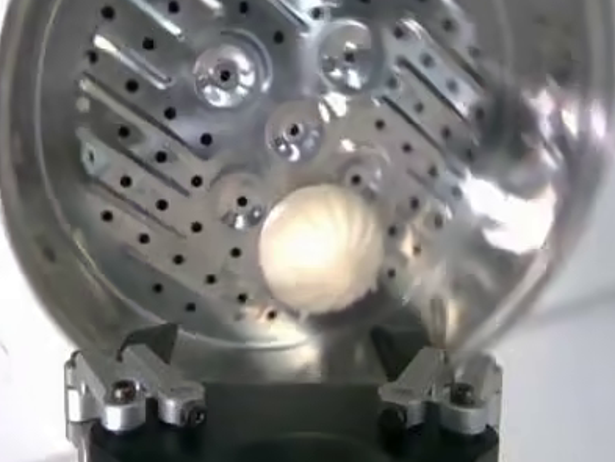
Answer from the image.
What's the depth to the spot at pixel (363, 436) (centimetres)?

Approx. 14.6cm.

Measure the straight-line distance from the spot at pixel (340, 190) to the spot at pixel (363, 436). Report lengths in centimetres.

Approx. 18.2cm.

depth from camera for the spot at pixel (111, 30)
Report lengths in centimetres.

Approx. 25.4cm.

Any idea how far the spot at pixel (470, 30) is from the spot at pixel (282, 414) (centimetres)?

Approx. 25.6cm.

